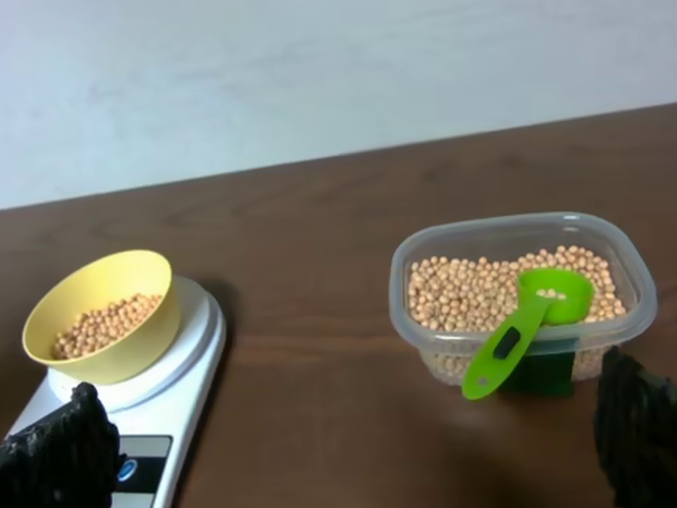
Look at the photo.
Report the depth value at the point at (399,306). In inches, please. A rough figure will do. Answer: I'd estimate 13 inches.
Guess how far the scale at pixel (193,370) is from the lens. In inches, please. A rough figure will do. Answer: About 15 inches from the camera.
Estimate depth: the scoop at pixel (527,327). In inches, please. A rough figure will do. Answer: I'd say 11 inches.
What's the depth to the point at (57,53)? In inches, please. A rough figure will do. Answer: 24 inches from the camera.
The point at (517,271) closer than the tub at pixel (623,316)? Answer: no
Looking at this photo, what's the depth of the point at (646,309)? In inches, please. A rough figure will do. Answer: 11 inches, roughly.
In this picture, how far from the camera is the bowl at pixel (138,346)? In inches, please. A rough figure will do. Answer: 14 inches.
